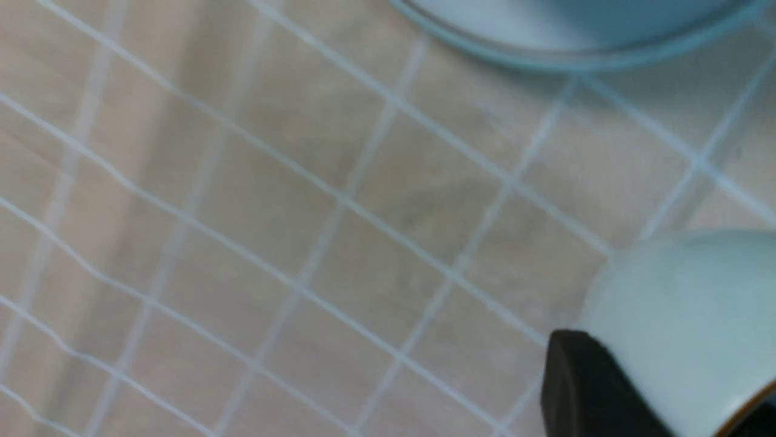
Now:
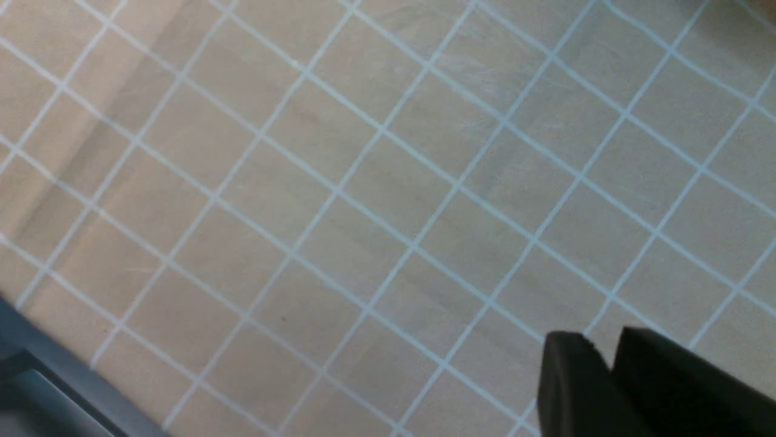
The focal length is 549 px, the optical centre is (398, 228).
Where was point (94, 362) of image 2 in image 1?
out of view
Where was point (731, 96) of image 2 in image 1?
out of view
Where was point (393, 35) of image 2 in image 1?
[400, 236]
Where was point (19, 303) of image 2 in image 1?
out of view
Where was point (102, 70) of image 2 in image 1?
[48, 288]
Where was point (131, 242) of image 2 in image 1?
out of view
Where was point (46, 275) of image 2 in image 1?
out of view
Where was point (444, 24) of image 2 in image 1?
[470, 220]
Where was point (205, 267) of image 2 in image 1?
out of view
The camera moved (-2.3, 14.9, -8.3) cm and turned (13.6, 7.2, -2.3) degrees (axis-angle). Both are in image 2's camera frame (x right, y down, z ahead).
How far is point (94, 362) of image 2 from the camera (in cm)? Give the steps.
Match in image 1: out of view, so can't triangulate
Depth ~ 27.9 cm
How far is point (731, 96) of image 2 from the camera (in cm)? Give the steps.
Match in image 1: out of view, so can't triangulate
Depth ~ 28.2 cm
